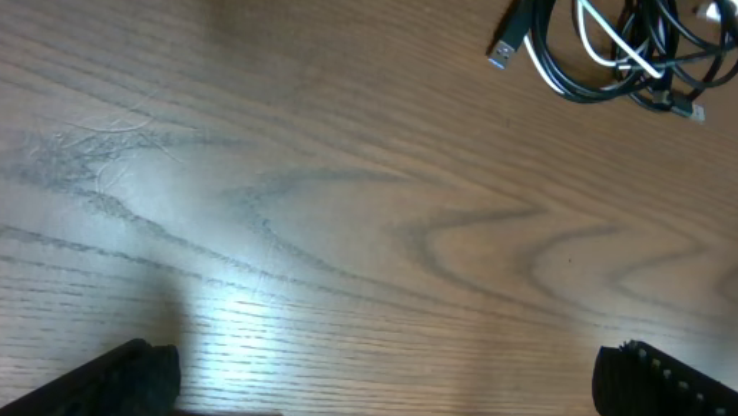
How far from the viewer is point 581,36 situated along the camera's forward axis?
0.966 feet

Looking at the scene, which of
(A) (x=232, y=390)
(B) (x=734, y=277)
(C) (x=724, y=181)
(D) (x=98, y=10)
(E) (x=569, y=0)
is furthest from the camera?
(B) (x=734, y=277)

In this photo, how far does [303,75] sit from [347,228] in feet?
0.318

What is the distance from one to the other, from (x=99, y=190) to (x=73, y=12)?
0.282 ft

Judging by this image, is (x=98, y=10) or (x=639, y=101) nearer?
(x=98, y=10)

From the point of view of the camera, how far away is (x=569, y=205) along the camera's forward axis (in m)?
0.340

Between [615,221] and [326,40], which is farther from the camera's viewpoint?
[615,221]

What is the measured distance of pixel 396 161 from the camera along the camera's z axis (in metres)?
0.288

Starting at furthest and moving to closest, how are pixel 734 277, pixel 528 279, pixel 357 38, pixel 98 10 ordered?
1. pixel 734 277
2. pixel 528 279
3. pixel 357 38
4. pixel 98 10

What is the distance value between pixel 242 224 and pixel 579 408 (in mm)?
360

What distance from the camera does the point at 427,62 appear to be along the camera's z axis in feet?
0.894

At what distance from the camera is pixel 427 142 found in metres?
0.290

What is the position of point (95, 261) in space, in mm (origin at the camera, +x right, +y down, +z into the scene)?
(-148, 29, 258)

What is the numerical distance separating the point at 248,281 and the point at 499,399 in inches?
9.50

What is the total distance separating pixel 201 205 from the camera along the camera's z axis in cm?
26.4

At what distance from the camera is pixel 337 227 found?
292 mm

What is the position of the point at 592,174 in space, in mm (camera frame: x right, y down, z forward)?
(166, -25, 337)

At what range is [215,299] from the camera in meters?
0.285

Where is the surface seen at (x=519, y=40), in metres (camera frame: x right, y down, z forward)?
(0.093, -0.103, 0.281)

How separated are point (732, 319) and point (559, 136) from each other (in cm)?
31.9

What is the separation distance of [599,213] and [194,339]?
302 mm

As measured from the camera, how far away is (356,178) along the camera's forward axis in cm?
28.5

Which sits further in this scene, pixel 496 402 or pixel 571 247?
pixel 496 402
